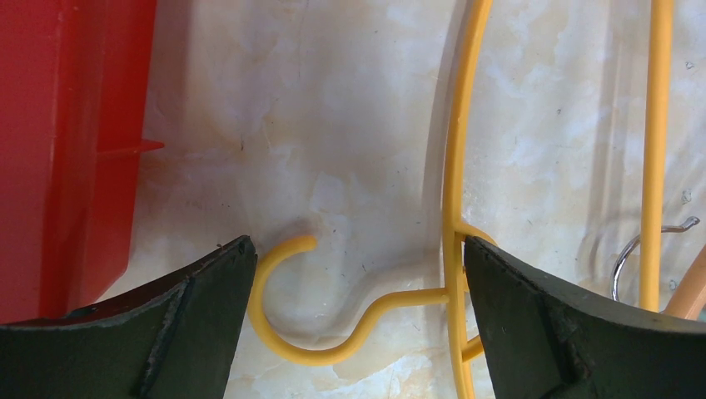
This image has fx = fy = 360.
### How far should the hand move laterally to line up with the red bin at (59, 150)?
That's 59 millimeters left.

